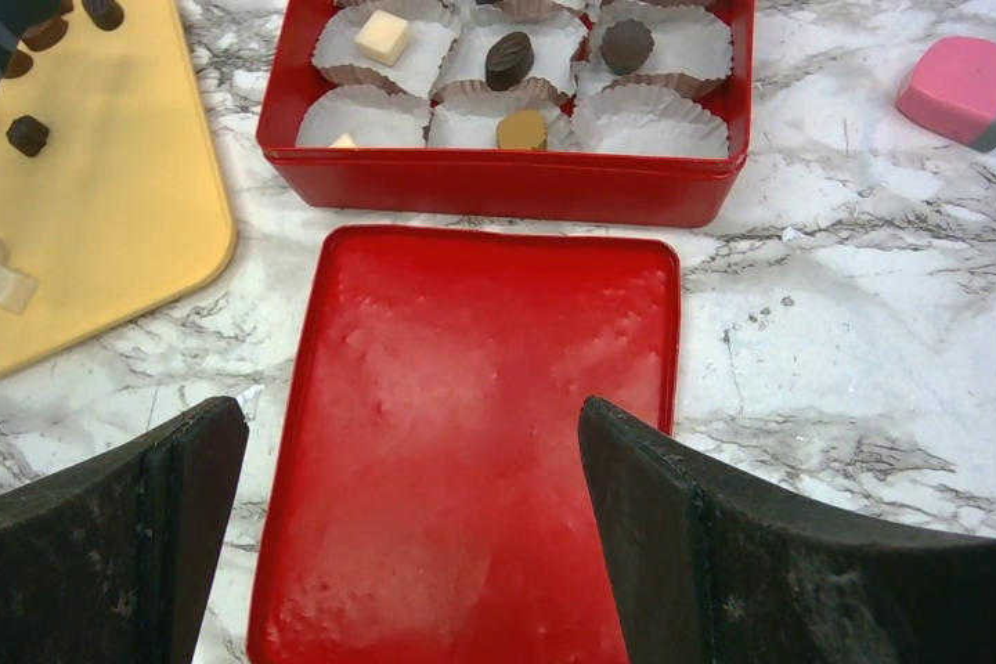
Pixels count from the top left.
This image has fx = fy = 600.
1. For the slowest grab of the pink eraser, should the gripper parked at the left or right edge of the picture be used?
left
2. To switch this shot from landscape to portrait, suppose you rotate it a quarter turn to the right, clockwise. Would the flat red lid then sit above or below the pink eraser?
above
